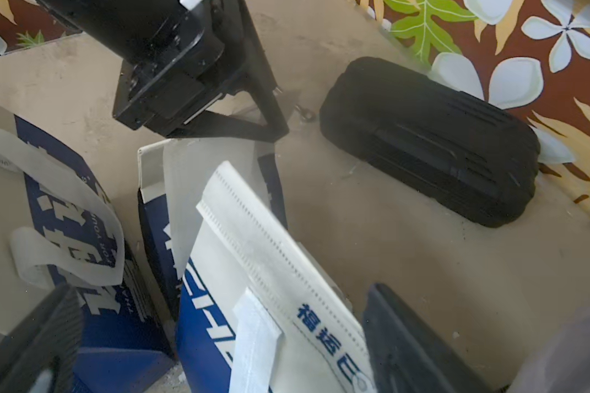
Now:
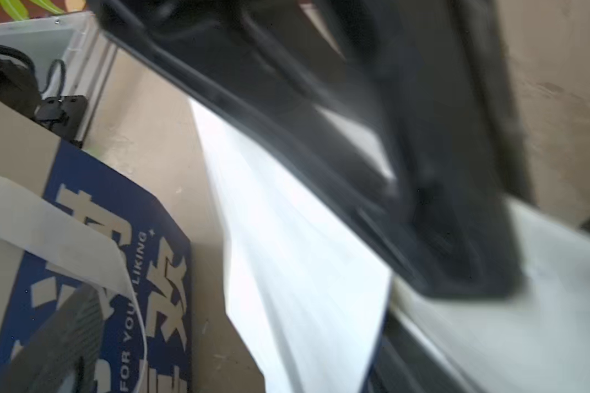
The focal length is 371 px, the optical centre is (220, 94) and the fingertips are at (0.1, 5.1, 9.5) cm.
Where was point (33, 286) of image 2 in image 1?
[38, 199]
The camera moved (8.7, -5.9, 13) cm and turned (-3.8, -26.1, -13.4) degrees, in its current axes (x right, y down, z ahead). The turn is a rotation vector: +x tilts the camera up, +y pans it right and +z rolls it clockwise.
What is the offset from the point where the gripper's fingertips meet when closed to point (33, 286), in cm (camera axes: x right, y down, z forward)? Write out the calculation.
Same point in image 1: (38, 199)
Lens distortion: small
Corrected for the turn = (38, 199) rotated by (3.8, 26.1, 13.4) degrees = (206, 142)
Parallax in x = 206 - 33 = 173 px
Pixels from centre = 206 - 220 = -14 px
Depth = (focal length * move right - pixels from centre * move ahead) / parallax = (371 * 8.7 - (-14) * 13) / 173 = (3227.7 - (-182)) / 173 = 3409.7 / 173 = 19.7 cm
Right of the camera: about -9.9 cm
Down from the camera: about 9.5 cm
From the fingertips = (right, down, depth) - fingertips = (-9.9, 9.5, 19.7) - (0.1, 5.1, 9.5) = (-10.0, 4.4, 10.2) cm
Is that point where the fingertips would close? no
